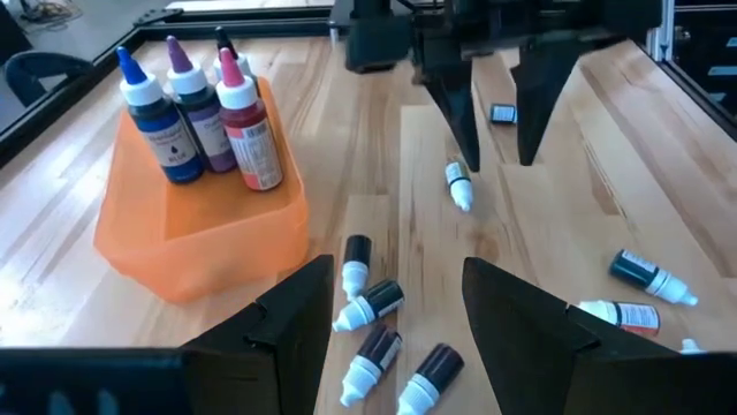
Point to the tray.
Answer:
[197,225]

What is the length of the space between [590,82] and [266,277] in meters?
0.44

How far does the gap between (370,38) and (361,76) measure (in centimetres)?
28.1

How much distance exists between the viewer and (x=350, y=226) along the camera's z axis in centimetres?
30.6

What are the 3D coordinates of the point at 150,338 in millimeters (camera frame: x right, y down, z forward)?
(-147, 84, 246)

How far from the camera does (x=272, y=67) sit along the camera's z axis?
517 millimetres

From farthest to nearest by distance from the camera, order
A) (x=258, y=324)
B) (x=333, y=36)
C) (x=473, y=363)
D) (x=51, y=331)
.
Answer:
(x=333, y=36) → (x=51, y=331) → (x=473, y=363) → (x=258, y=324)

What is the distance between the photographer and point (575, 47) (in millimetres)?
226

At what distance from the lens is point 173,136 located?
1.018 feet

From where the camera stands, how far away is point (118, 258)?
0.22 m

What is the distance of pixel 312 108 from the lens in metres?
0.43

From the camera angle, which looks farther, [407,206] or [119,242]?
[407,206]

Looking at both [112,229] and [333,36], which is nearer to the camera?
[112,229]

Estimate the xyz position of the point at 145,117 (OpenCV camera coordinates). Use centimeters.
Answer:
(-17.8, -7.5, 29.1)

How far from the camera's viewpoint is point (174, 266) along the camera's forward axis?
0.757ft

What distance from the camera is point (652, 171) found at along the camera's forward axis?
33.5 cm

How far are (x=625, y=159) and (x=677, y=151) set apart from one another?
0.05 m

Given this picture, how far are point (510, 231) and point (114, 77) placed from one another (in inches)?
21.96
